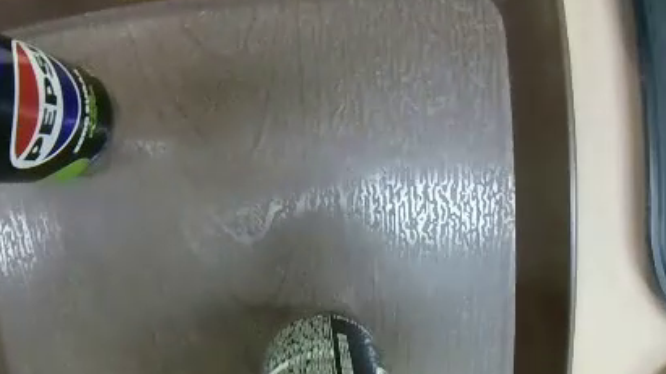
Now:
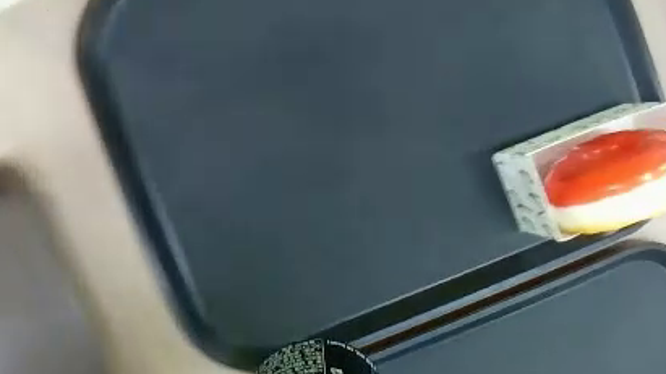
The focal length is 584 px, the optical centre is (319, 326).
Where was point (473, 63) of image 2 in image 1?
out of view
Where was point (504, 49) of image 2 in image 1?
out of view
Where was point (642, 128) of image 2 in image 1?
out of view
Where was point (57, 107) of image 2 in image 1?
out of view
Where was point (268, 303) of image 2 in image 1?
out of view
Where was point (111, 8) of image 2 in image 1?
out of view
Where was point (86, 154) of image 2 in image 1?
out of view
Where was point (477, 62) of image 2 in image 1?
out of view
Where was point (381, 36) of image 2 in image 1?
out of view
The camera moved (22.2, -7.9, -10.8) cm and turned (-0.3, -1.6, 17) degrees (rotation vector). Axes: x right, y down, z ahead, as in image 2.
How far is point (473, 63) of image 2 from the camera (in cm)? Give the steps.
Match in image 1: out of view, so can't triangulate
Depth ≈ 32.0 cm
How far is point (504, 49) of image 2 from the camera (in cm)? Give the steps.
Match in image 1: out of view, so can't triangulate
Depth ≈ 31.9 cm
